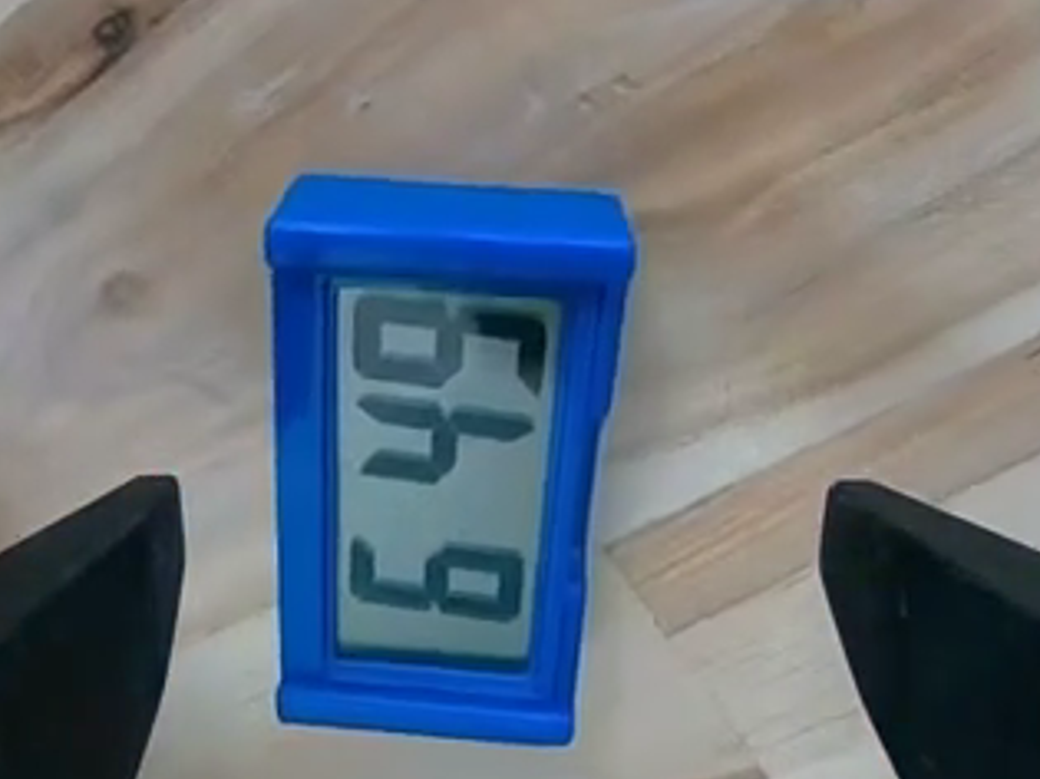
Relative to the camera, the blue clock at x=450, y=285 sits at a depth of 10 cm.
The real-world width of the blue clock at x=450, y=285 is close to 3 cm.
